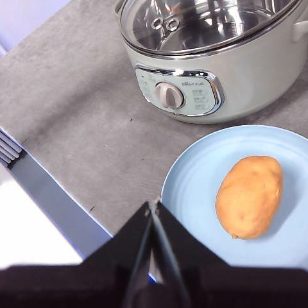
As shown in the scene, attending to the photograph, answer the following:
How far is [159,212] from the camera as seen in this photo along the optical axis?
0.116m

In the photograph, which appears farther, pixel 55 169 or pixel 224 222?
pixel 55 169

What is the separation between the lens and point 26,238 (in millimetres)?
422

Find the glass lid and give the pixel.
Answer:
(212, 26)

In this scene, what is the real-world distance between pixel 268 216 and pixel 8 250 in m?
0.359

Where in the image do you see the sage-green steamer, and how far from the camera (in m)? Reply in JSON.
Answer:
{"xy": [244, 84], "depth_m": 0.337}

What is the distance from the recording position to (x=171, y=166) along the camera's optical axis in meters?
0.376

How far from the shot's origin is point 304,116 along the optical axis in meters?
0.383

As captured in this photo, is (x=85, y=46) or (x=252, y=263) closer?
(x=252, y=263)

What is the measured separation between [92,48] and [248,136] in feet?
1.363

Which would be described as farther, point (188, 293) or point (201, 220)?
point (201, 220)

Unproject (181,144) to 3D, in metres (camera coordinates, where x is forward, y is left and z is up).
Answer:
(0.422, -0.040, 0.015)

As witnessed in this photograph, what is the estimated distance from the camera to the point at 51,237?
41.1 cm

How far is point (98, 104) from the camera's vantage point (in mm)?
526

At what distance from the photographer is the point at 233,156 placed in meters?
0.376

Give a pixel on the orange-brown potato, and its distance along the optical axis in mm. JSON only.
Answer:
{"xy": [249, 195], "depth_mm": 287}

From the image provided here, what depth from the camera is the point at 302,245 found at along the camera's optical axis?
301mm

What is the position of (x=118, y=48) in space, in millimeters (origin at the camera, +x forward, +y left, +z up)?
(600, 74, 218)

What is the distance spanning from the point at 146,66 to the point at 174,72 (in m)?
0.041

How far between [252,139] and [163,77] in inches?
5.48
